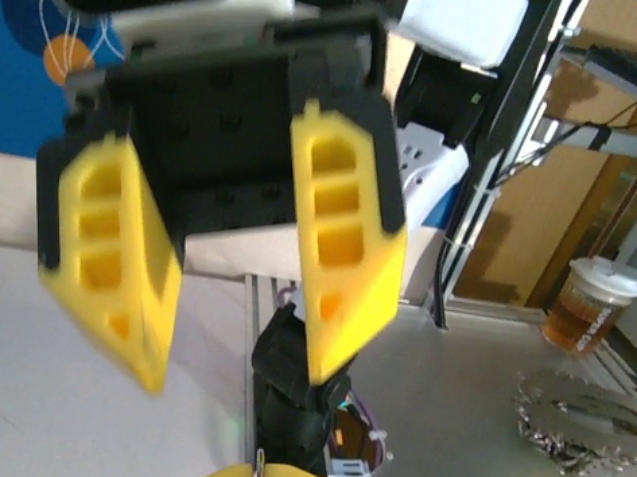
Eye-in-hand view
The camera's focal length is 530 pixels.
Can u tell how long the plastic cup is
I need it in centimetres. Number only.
14.2
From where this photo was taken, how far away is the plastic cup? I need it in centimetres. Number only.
72.3
